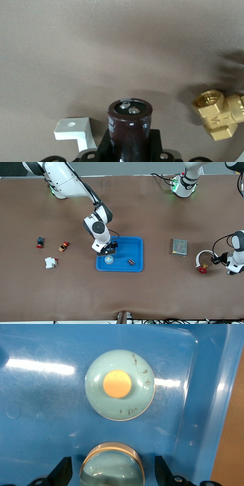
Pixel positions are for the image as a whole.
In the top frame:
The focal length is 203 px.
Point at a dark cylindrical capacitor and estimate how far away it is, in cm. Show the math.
Pixel: (129, 145)
Endpoints: (111, 146), (149, 146)
Size in the image = 149 - 111 = 38 px
Real size ≈ 2.5 cm
Distance from the camera = focal length * real size / size in the image = 203 * 2.5 / 38 = 13.4 cm
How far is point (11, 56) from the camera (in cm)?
16.9
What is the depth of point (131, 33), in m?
0.16
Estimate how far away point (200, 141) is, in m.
0.19
